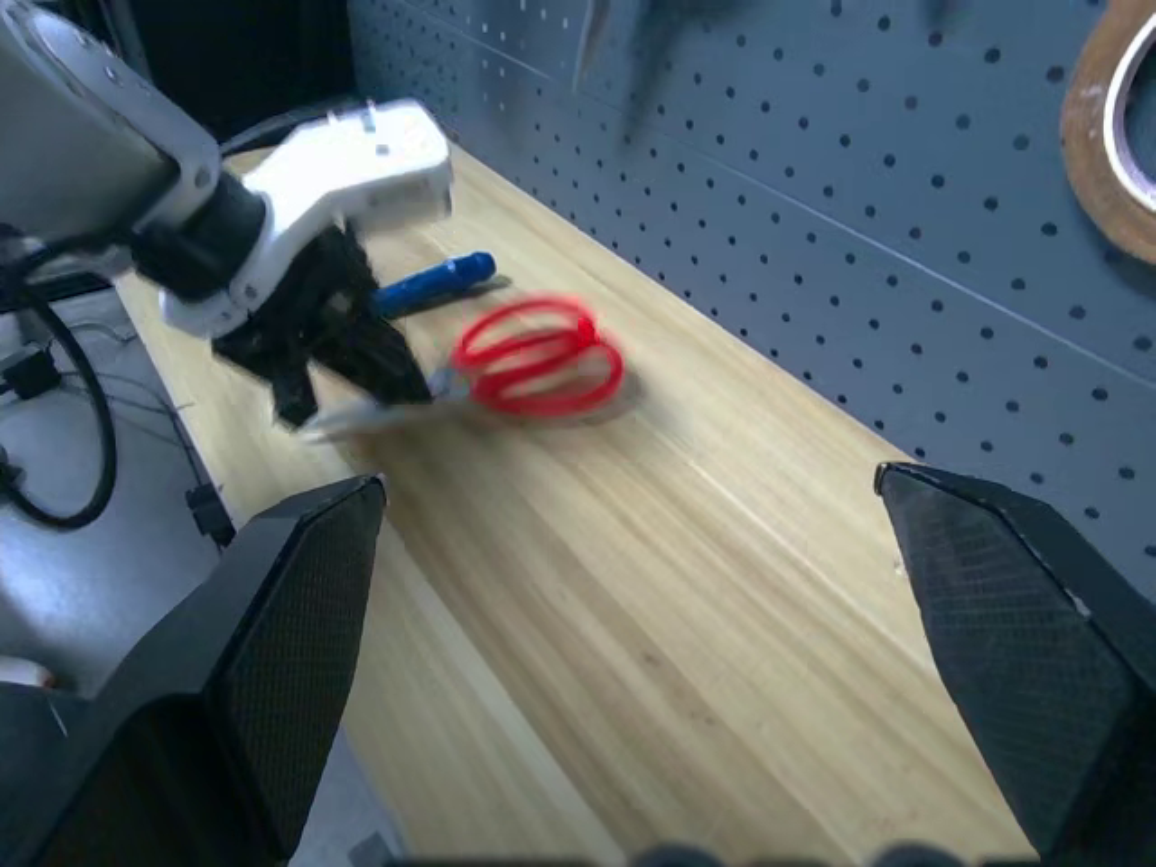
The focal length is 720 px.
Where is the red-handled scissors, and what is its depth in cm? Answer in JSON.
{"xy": [548, 351], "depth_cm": 40.3}
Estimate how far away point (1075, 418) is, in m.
0.289
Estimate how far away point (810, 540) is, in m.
0.317
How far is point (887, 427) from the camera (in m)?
0.364
